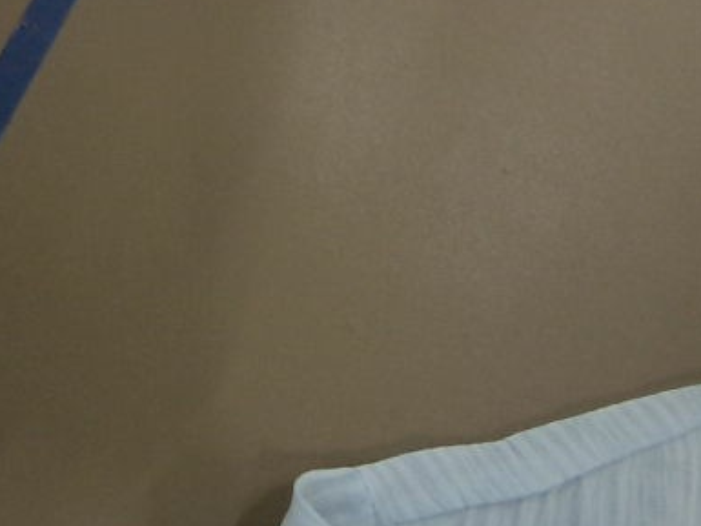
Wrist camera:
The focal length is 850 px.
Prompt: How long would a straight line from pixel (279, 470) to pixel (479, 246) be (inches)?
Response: I get 3.4 inches.

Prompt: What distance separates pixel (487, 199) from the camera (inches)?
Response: The depth is 9.9 inches.

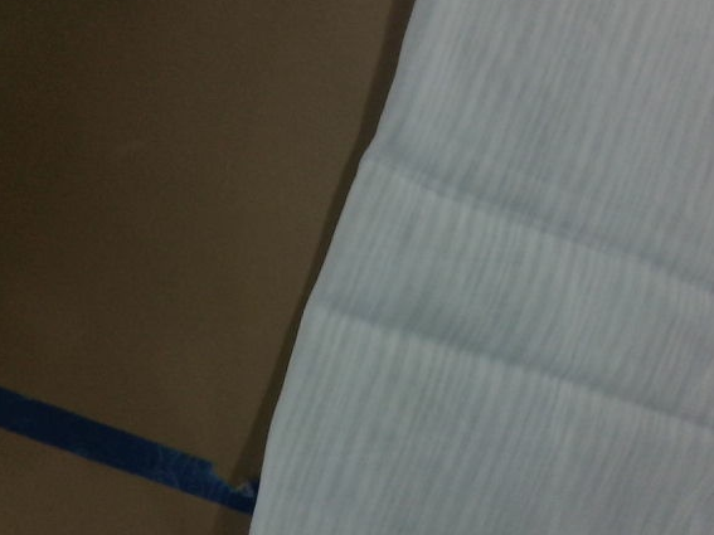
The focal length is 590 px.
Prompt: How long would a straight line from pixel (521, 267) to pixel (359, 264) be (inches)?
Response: I get 1.9 inches.

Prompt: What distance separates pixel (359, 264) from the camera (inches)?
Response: The depth is 6.3 inches.

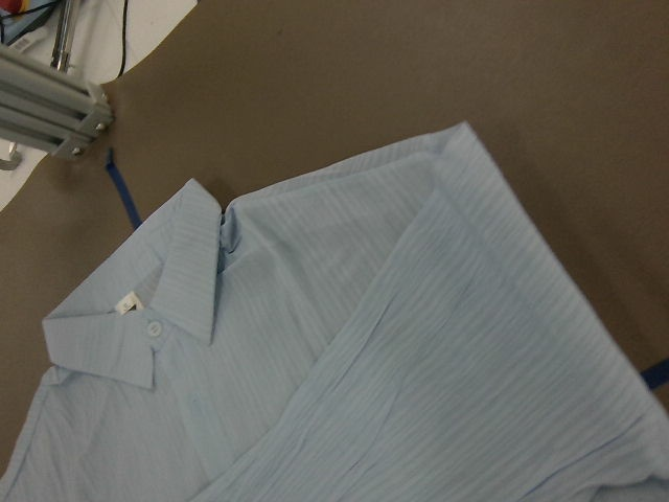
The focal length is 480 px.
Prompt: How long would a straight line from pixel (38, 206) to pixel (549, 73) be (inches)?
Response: I get 17.7 inches.

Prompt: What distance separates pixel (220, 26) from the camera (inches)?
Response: The depth is 15.3 inches.

